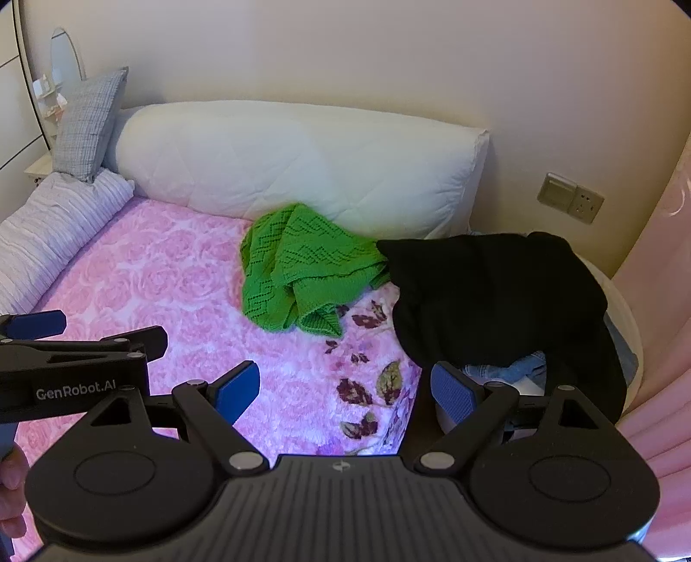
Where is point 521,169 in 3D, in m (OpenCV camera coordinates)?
(0.436, -0.310, 0.661)

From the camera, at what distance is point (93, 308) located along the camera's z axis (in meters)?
0.662

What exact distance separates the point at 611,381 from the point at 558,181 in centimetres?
48.3

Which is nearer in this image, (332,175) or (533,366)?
(533,366)

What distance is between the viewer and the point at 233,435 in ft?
0.218

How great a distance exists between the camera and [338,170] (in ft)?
2.106

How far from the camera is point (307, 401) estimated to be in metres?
0.522

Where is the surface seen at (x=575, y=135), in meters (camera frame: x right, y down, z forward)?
(0.533, -0.369, 0.533)

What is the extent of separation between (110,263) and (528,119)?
1144mm

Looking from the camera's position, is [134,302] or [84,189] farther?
[84,189]

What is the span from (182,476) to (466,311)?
1.714 ft

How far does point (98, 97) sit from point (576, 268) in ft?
4.507

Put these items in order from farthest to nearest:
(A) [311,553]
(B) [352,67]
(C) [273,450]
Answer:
(B) [352,67] > (C) [273,450] > (A) [311,553]

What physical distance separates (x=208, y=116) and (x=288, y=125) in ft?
0.830

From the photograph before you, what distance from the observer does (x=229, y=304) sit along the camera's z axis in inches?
25.79

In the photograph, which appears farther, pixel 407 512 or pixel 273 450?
pixel 273 450

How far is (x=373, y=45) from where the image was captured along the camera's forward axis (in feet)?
1.893

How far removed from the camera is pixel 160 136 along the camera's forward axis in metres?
0.758

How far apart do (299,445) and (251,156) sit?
625mm

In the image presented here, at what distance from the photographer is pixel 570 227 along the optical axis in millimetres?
699

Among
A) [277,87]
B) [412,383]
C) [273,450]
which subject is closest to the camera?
[273,450]

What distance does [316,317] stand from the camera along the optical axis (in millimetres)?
583

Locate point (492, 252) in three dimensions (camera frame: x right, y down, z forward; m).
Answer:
(0.267, -0.080, 0.535)
